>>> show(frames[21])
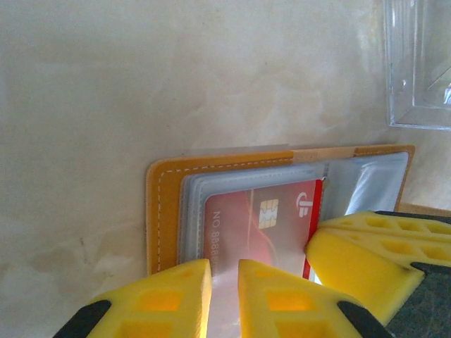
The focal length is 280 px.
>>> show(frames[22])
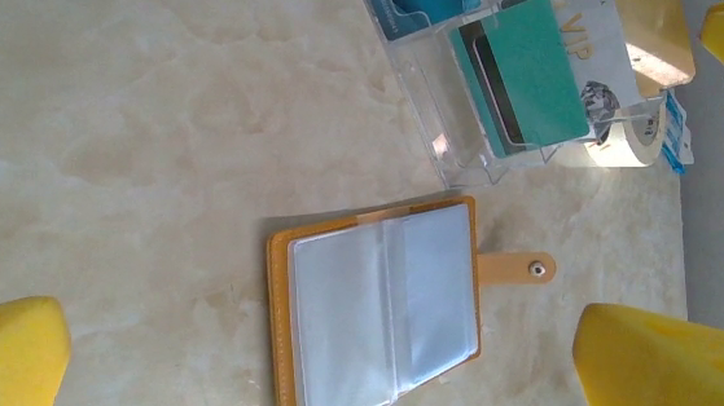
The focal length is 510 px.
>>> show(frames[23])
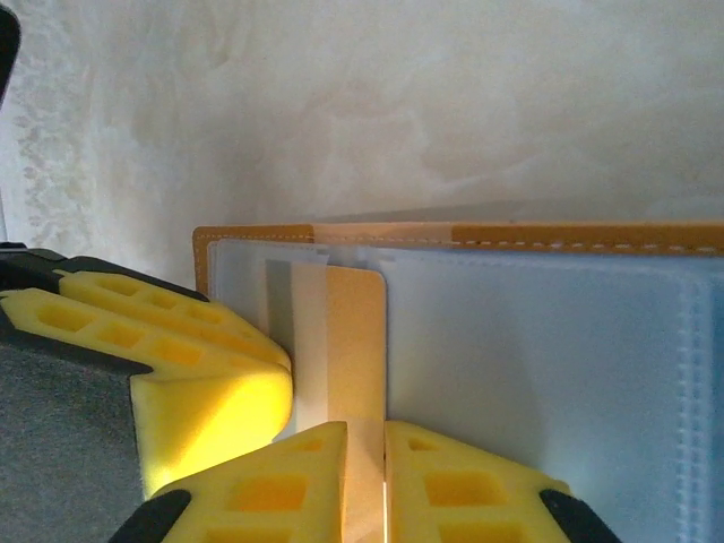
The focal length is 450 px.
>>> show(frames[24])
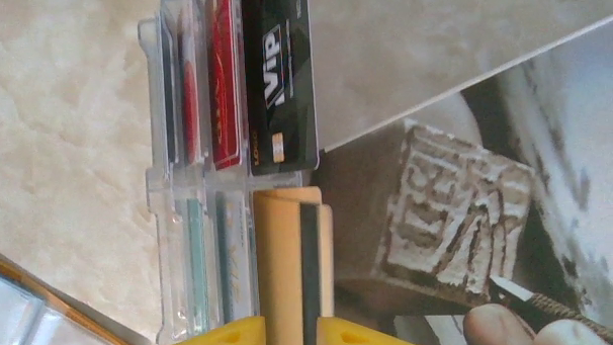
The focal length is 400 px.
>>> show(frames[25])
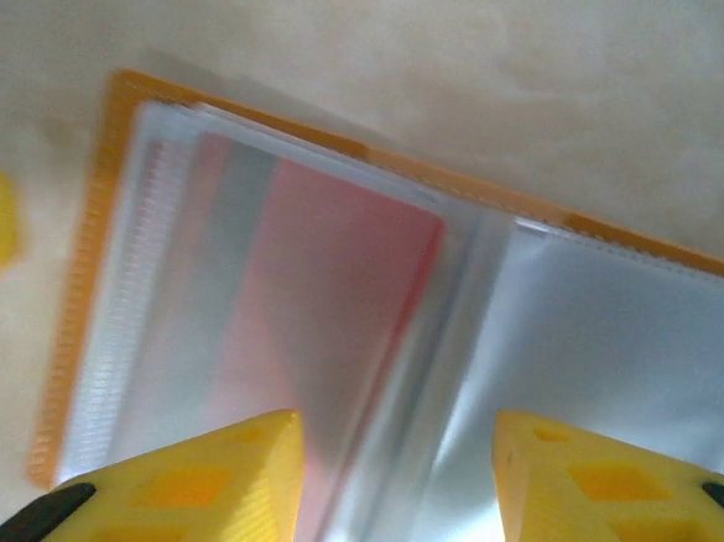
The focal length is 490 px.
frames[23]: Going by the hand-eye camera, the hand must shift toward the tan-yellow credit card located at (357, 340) up.
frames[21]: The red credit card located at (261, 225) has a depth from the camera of one hundred three millimetres.
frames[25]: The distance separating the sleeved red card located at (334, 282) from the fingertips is thirty-three millimetres.
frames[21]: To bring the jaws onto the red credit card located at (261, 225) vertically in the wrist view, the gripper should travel nine millimetres up.
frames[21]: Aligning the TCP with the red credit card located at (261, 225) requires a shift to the right.
